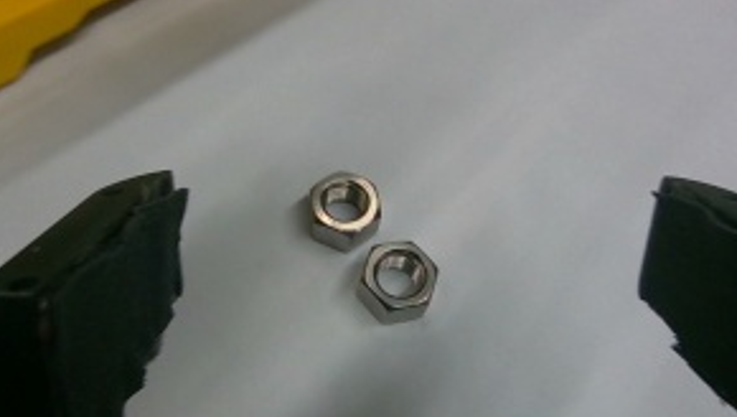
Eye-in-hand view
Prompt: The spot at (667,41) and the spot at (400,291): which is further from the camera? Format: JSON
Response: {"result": "spot at (667,41)"}

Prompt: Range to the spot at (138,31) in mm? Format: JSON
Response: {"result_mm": 207}

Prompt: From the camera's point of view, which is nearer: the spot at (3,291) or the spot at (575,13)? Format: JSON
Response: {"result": "spot at (3,291)"}

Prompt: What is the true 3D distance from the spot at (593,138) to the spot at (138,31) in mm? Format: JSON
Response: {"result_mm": 179}

